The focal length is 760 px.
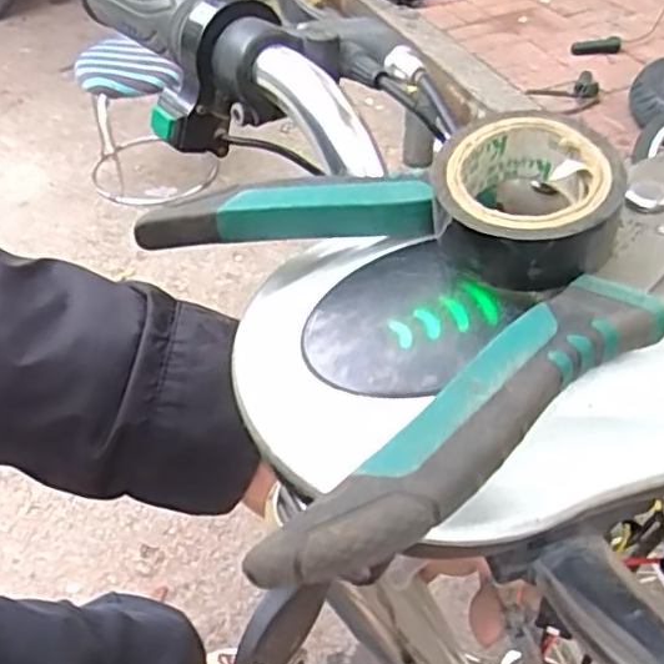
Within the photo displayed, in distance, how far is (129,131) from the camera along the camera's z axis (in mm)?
2252

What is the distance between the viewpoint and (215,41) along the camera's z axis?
308 mm

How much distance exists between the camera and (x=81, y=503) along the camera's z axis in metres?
1.313

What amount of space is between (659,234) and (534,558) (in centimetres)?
9.4

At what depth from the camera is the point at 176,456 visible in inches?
11.45

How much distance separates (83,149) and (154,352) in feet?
6.906

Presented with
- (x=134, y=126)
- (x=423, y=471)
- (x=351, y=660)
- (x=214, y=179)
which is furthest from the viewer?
(x=134, y=126)

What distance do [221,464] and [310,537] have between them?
16.6 cm

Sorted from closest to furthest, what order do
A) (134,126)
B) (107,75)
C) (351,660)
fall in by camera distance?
(351,660)
(107,75)
(134,126)

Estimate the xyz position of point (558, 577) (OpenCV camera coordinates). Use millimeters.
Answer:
(62, 67, 209)

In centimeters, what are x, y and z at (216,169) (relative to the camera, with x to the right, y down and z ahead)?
(-31.1, -43.8, 202.7)

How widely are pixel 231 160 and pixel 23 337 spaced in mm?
1915

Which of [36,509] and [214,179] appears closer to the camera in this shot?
[36,509]

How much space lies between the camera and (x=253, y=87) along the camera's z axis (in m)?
0.304

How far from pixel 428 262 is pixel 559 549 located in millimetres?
87

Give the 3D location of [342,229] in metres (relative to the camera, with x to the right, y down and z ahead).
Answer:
(0.003, -0.029, 0.212)

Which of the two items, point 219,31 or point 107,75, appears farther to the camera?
point 107,75

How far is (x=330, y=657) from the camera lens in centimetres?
112.8

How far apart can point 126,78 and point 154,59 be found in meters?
0.090

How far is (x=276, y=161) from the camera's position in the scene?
2.110 metres

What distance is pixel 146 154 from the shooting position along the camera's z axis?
2100mm

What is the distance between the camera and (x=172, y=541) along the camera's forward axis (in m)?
1.264
